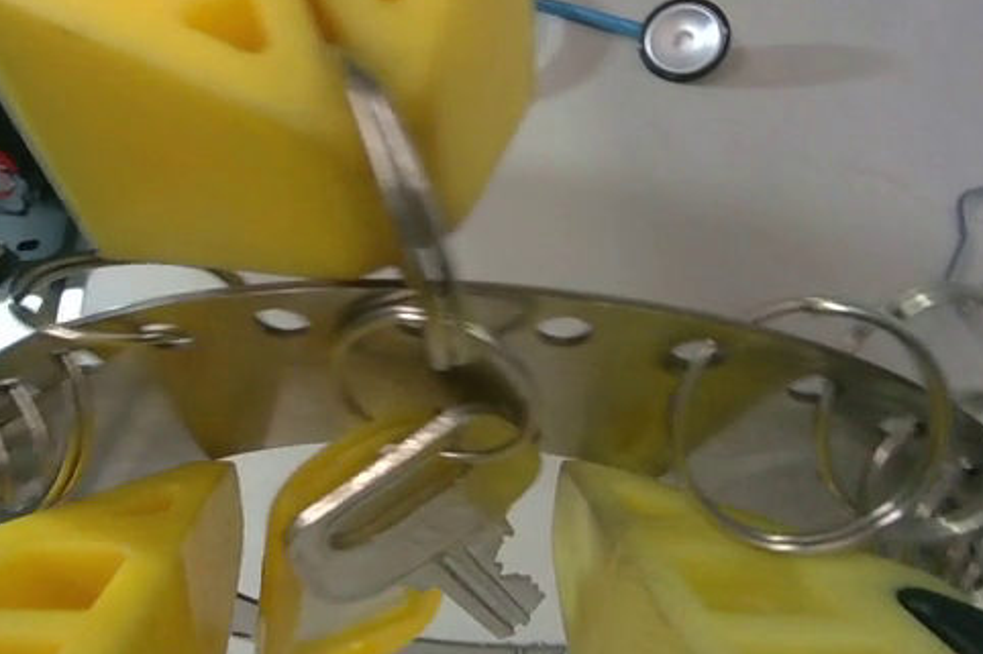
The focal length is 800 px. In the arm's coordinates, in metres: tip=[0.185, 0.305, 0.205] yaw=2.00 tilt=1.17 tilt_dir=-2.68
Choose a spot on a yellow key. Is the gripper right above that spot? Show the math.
Yellow key: at (284, 583)
Spot straight below the gripper: (399, 502)
Gap right in the image ~ -0.011 m
Gap up in the image ~ -0.012 m
Image right, in the arm's axes = (cos(yaw), sin(yaw)) = (cos(2.00), sin(2.00)) = (-0.416, 0.909)
Image up, in the arm's axes = (-sin(yaw), cos(yaw)) = (-0.909, -0.416)
Move = gap right * image right + gap up * image up = -0.011 * (-0.416, 0.909) + (-0.012) * (-0.909, -0.416) = (0.015, -0.005) m
New position = tip + move = (0.185, 0.305) + (0.015, -0.005) = (0.200, 0.300) m
Distance to move = sqrt(0.015**2 + (-0.005)**2) = 0.016 m
Lined up (within 0.02 m)? 0.016 < 0.02, so yes
